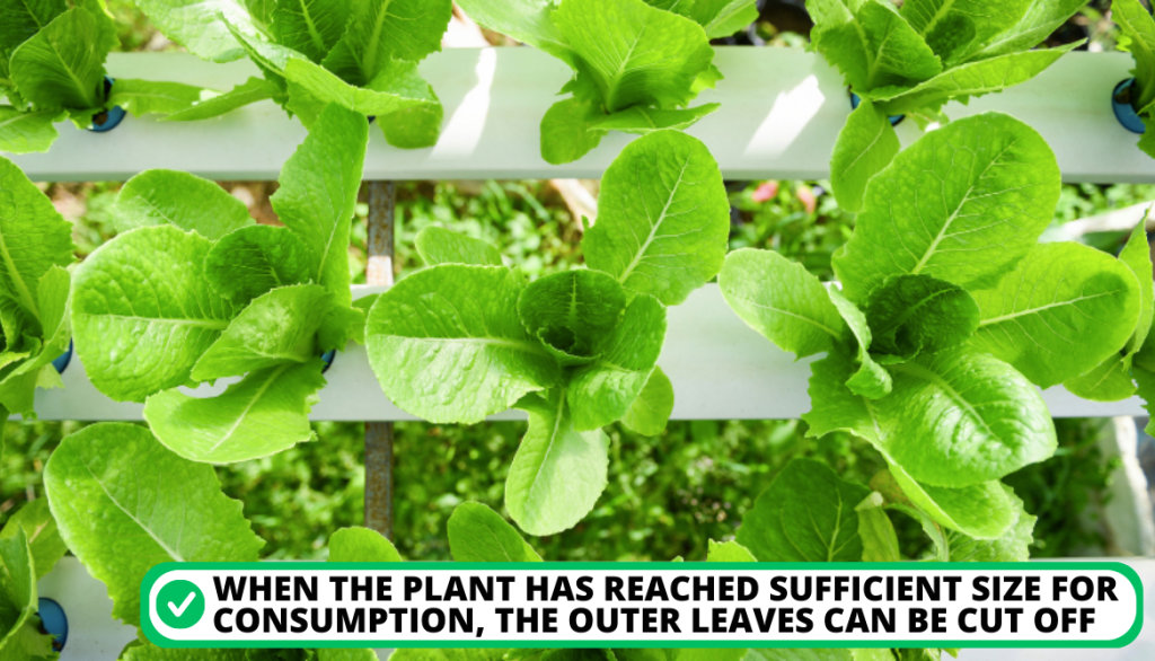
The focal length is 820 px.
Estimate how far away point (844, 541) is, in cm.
58.0
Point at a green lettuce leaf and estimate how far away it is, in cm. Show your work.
Pixel: (953, 206)
Edge pixels: (837, 274), (1050, 149)
Span in pixels = √((1050 - 837)² + (274 - 149)²) = 247 px
Physical span ≈ 14.0 cm
Distance = focal length × physical span / span in pixels = 820 × 14.0 / 247 = 46.5 cm
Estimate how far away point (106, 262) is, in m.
0.414
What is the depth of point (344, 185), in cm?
45.0
